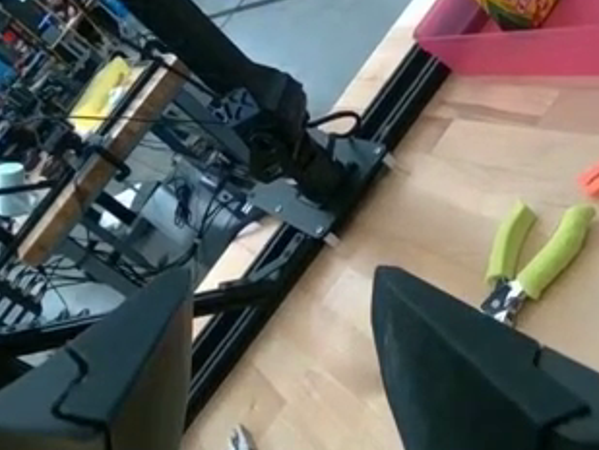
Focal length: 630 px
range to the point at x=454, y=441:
8.1 centimeters
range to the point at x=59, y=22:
469.9 centimeters
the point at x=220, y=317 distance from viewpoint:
72.1 centimeters
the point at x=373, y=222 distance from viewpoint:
66.0 centimeters
